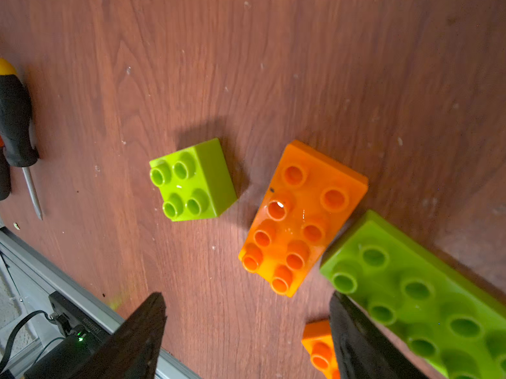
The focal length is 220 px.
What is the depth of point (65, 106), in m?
0.168
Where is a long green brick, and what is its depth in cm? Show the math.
Position in the image: (456, 327)
Endpoints: (411, 350), (464, 277)
Span in the image = sqrt((464 - 411)**2 + (350 - 277)**2) = 90 px
True span ~ 3.0 cm
Depth = focal length * true span / span in the image = 220 * 3.0 / 90 = 7.3 cm
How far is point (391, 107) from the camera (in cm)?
7.2
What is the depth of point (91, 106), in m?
0.154
